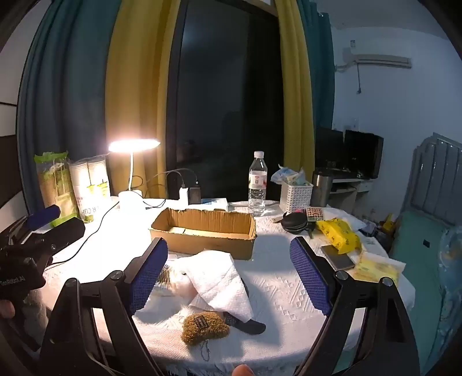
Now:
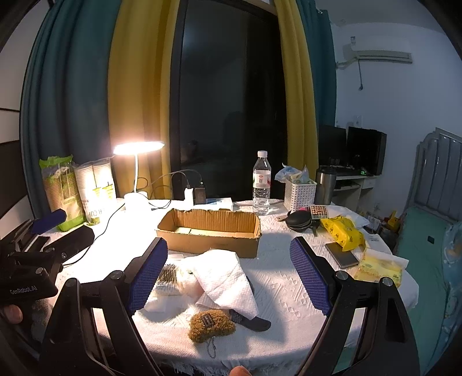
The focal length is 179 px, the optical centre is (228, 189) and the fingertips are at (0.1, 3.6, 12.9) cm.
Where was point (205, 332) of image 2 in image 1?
[198, 334]
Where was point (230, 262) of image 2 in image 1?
[224, 264]
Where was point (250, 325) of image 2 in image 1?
[244, 328]
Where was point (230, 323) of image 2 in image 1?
[224, 325]
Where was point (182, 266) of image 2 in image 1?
[176, 267]
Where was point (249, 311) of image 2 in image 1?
[244, 314]
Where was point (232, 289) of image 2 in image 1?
[226, 291]
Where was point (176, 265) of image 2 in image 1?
[169, 266]
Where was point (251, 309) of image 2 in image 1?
[246, 311]
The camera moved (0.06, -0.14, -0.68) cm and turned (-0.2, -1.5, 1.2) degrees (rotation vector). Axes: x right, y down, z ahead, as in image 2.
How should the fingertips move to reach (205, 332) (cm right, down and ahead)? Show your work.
In image 1: (198, 334)
Lens distortion: too large to triangulate
Depth by eye ≈ 20.5 cm
Right of the camera ≈ -3.5 cm
Down from the camera ≈ 21.8 cm
From the fingertips = (right, down, depth) - fingertips = (-3.5, 21.8, 20.5) - (0.1, 3.6, 12.9) = (-3.6, 18.2, 7.6) cm
If I closed now, would that point be between the fingertips? no
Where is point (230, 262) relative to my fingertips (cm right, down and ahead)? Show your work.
In image 1: (224, 264)
Lens distortion: small
Without the rotation = (224, 264) rotated by (0.2, 1.5, -1.2) degrees = (230, 263)
Shift in y = 263 - 262 = 1 px, too small to triangulate
Depth by eye ≈ 33.1 cm
Right of the camera ≈ 0.4 cm
Down from the camera ≈ 14.5 cm
From the fingertips = (right, down, depth) - fingertips = (0.4, 14.5, 33.1) - (0.1, 3.6, 12.9) = (0.3, 10.9, 20.2) cm
If I closed now, would that point be between the fingertips? no
